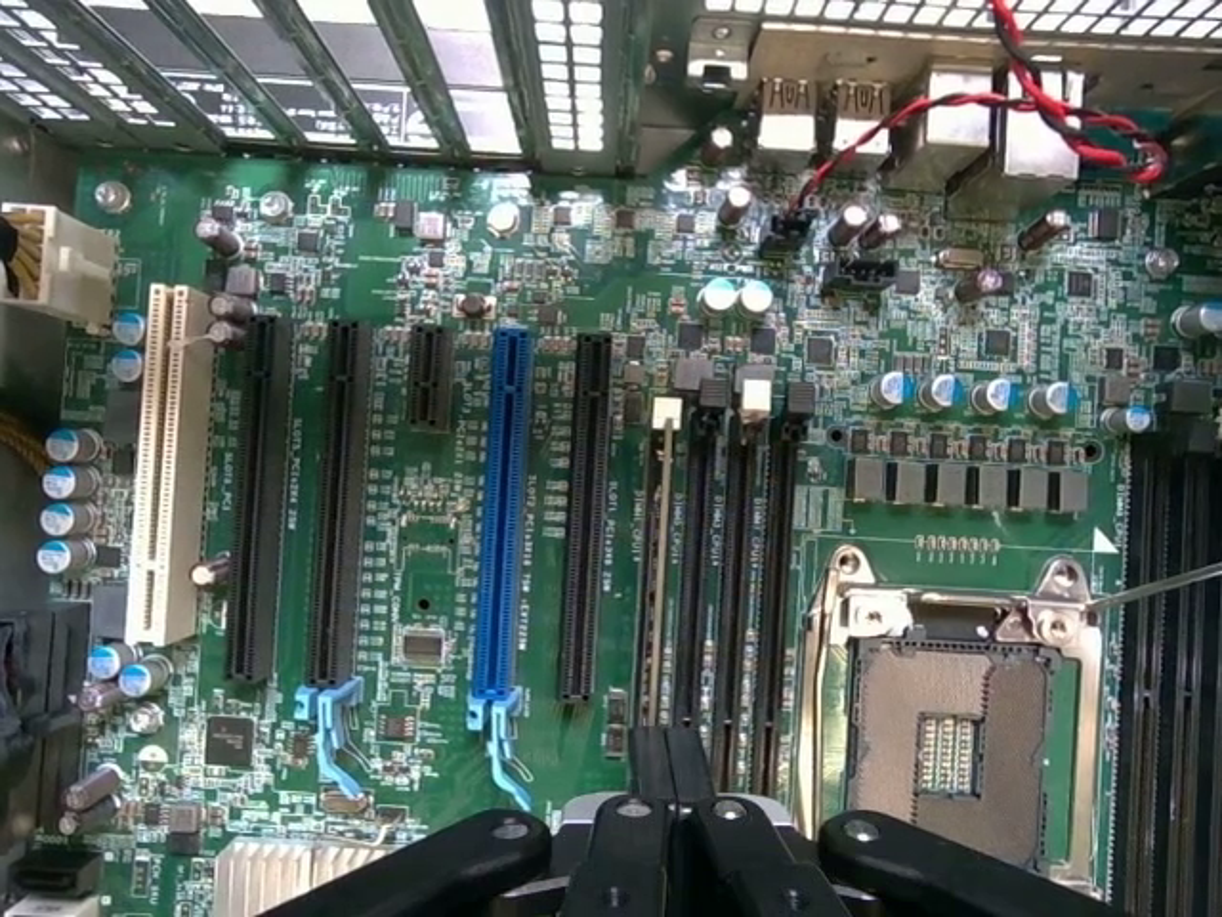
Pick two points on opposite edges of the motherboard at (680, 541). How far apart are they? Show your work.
Physical size: about 27.1 cm
Edge pixels: (69, 535), (1125, 547)
Size in pixels = sqrt((1125 - 69)^2 + (547 - 535)^2) = 1056 px
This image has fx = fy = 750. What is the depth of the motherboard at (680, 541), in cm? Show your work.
Depth = focal length * physical size / size in pixels = 750 * 27.1 / 1056 = 19.2 cm
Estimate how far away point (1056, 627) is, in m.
0.189
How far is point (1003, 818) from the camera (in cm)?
19.0
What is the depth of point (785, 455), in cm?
18.9
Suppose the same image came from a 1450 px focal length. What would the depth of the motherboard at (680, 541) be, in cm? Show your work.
Depth = focal length * physical size / size in pixels = 1450 * 27.1 / 1056 = 37.2 cm
